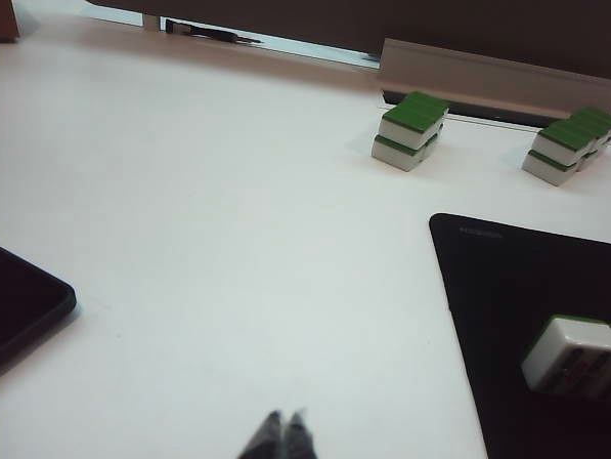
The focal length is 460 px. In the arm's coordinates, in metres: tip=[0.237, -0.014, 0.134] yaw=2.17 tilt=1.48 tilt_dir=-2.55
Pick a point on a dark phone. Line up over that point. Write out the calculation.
Dark phone: at (31, 299)
Spot straight below the gripper: below the picture
Error right in the picture ~ -0.131 m
Error up in the picture ~ 0.121 m
Picture right, in the arm's axes = (cos(yaw), sin(yaw)) = (cos(2.17), sin(2.17)) = (-0.564, 0.826)
Picture up, in the arm's axes = (-sin(yaw), cos(yaw)) = (-0.826, -0.564)
Move = error right * picture right + error up * picture up = -0.131 * (-0.564, 0.826) + 0.121 * (-0.826, -0.564) = (-0.026, -0.176) m
Target = tip + move = (0.237, -0.014) + (-0.026, -0.176) = (0.211, -0.190) m
Distance to move = sqrt((-0.026)**2 + (-0.176)**2) = 0.178 m
Lined up before moving (within 0.02 m)? 0.178 >= 0.02, so no
